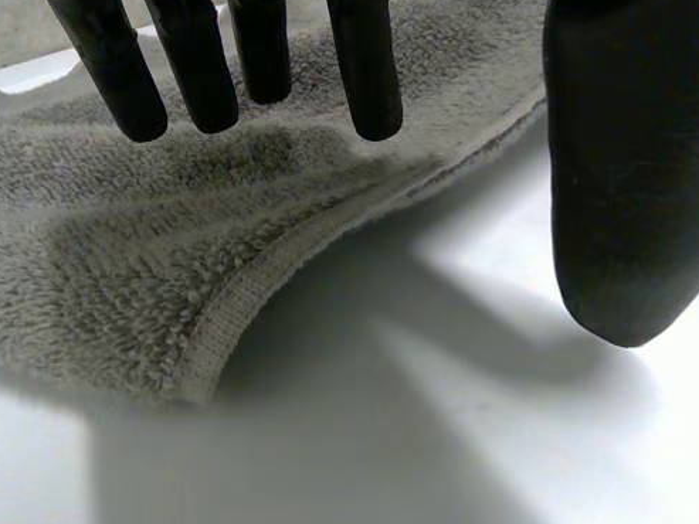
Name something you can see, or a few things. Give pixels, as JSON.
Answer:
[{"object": "towel", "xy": [74, 261]}]

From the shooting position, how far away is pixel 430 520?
0.154 m

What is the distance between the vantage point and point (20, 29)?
0.589 m

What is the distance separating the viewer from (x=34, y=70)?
0.565m

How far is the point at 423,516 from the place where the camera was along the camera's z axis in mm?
155
